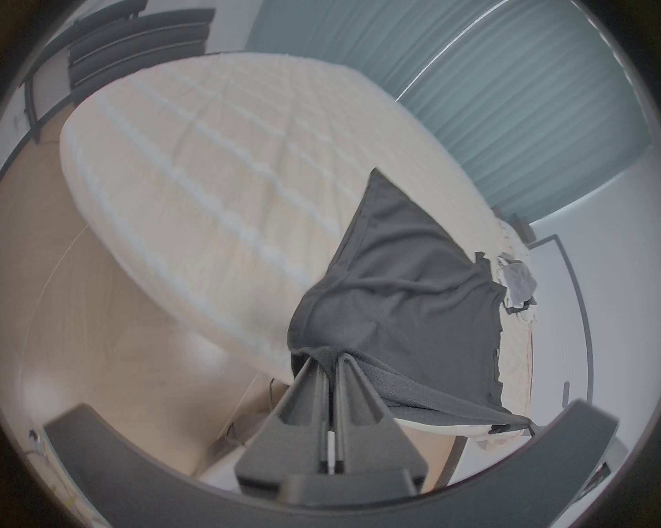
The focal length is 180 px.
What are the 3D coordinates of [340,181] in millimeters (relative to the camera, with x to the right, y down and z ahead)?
(16, -124, 254)

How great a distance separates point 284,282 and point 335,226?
0.319 ft

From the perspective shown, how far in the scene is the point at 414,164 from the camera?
1.486ft

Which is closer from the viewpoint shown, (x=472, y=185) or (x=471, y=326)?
(x=471, y=326)

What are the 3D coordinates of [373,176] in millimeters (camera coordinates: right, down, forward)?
(78, -159, 298)

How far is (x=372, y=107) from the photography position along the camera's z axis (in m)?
0.512

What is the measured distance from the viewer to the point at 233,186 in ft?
0.546

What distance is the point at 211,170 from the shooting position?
15.8 centimetres

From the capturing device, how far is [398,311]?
203 mm

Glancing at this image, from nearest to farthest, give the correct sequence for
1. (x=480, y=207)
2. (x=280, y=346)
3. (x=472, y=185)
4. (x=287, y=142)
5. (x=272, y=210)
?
(x=280, y=346) → (x=272, y=210) → (x=287, y=142) → (x=480, y=207) → (x=472, y=185)

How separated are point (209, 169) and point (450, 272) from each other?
400 millimetres

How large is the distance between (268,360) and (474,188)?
145.2 cm

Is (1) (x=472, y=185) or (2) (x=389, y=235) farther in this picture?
(1) (x=472, y=185)

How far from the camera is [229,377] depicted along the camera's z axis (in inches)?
17.40

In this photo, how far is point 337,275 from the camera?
0.180m

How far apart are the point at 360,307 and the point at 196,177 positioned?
0.220m

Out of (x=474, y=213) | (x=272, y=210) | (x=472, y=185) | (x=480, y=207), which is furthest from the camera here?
(x=472, y=185)

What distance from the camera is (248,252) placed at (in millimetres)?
155

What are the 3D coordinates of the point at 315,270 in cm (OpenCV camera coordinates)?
(-1.4, 0.7, 18.3)

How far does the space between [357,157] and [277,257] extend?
0.261 meters

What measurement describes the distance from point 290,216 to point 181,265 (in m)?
0.119

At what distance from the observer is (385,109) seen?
0.593 m

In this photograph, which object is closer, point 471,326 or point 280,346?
point 280,346
